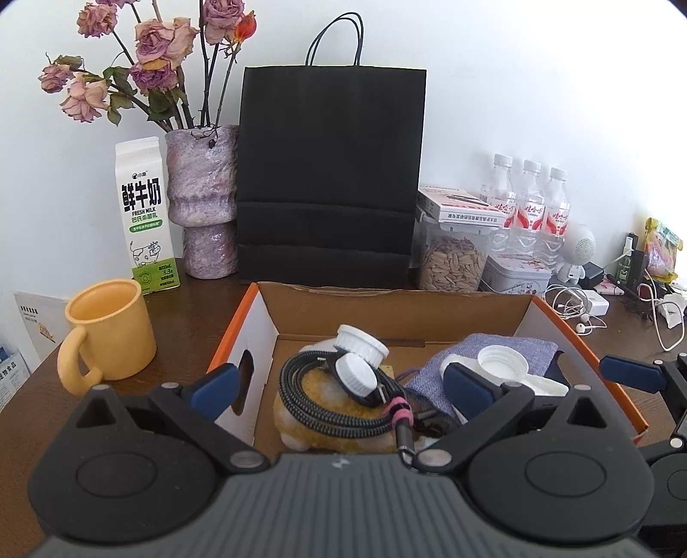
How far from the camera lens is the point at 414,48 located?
40.9cm

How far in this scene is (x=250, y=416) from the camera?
236mm

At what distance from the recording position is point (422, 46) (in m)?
0.407

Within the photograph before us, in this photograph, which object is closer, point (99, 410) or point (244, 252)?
point (99, 410)

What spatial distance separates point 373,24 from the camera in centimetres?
39.3

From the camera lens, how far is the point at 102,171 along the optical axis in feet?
1.667

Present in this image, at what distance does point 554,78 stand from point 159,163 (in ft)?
2.247

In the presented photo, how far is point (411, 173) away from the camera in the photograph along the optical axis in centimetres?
39.8

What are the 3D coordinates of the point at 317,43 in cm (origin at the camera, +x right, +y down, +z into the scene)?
(-3.8, -38.7, 40.0)

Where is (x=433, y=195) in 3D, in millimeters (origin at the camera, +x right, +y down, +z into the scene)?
(132, -132, 435)

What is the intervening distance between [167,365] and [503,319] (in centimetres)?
38.7

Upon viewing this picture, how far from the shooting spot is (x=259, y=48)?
1.352 feet

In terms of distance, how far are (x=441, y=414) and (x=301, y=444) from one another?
0.102 m

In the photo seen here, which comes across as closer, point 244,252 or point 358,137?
point 358,137

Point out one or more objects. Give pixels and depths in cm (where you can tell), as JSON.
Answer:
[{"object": "cardboard box", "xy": [397, 309], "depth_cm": 34.0}, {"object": "coiled cable", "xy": [311, 406]}]

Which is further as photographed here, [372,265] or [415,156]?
[372,265]

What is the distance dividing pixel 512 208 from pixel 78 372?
628 millimetres

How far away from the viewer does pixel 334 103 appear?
14.71 inches
